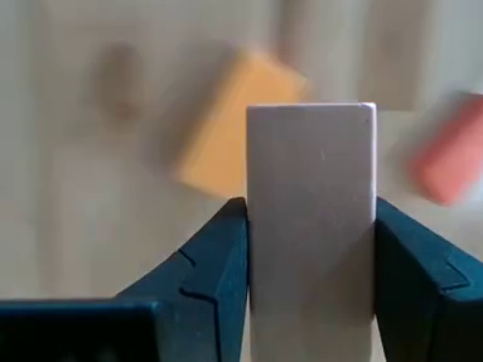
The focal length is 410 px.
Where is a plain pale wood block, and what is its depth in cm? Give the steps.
Pixel: (310, 215)
Edges: (250, 235), (373, 235)
Size in pixels = 373 − 250 = 123 px
True size ≈ 2.7 cm
Distance = focal length × true size / size in pixels = 410 × 2.7 / 123 = 9.0 cm
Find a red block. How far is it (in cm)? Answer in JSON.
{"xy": [463, 145], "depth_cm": 21.7}
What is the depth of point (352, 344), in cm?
9.1
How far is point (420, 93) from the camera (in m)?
0.218
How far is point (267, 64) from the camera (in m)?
0.169
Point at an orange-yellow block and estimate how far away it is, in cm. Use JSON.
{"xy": [231, 125], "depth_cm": 16.9}
